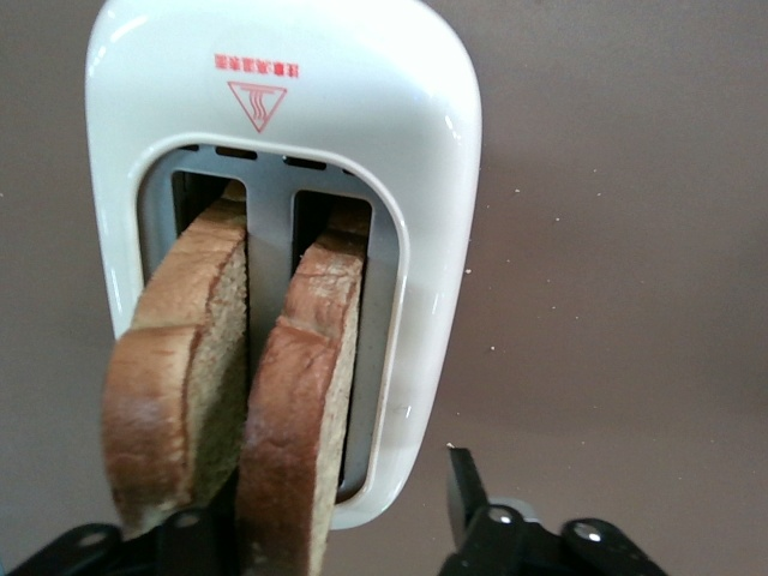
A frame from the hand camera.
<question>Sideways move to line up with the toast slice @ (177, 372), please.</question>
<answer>left: 4.3 centimeters</answer>
